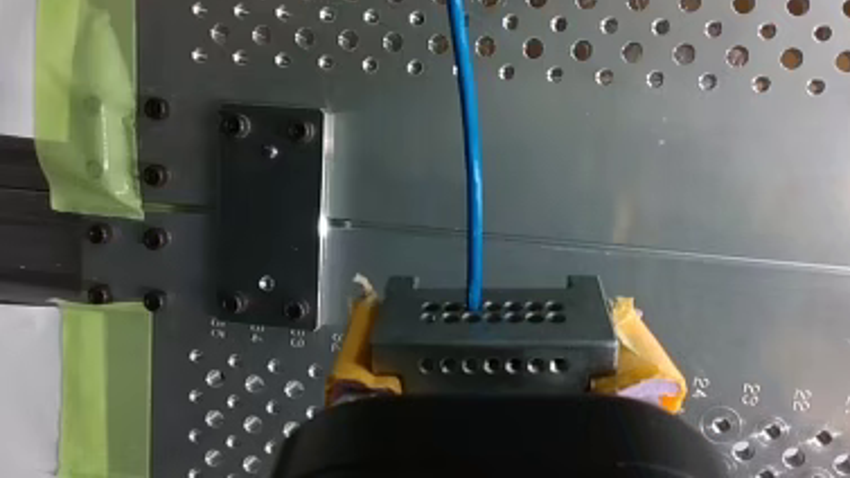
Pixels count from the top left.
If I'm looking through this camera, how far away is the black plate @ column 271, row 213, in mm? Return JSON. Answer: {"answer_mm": 305}
